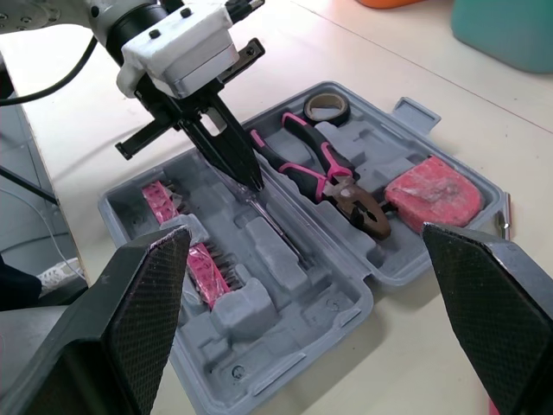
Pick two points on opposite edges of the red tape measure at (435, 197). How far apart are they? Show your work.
Actual size ≈ 5.6 cm
Opposite edges: (404, 222), (463, 175)
Size in the image = sqrt((463 - 404)^2 + (222 - 175)^2) = 75 px
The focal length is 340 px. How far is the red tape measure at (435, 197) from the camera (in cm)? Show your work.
Depth = focal length * actual size / size in the image = 340 * 5.6 / 75 = 25.4 cm
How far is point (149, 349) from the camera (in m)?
0.069
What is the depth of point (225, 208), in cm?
27.0
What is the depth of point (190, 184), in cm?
29.1
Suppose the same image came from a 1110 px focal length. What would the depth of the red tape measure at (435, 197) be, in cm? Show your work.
Depth = focal length * actual size / size in the image = 1110 * 5.6 / 75 = 82.9 cm
